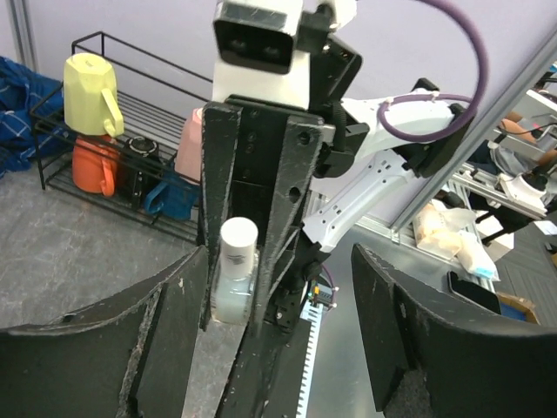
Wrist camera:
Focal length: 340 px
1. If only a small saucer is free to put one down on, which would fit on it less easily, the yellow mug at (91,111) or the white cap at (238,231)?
The yellow mug
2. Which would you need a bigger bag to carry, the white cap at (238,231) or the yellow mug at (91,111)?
The yellow mug
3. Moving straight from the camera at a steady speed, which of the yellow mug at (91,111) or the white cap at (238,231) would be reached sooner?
The white cap
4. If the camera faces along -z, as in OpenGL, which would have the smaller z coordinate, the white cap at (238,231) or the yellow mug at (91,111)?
The yellow mug
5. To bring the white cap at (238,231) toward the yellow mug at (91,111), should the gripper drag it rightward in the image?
No
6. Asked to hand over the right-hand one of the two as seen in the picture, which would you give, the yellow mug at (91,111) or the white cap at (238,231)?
The white cap
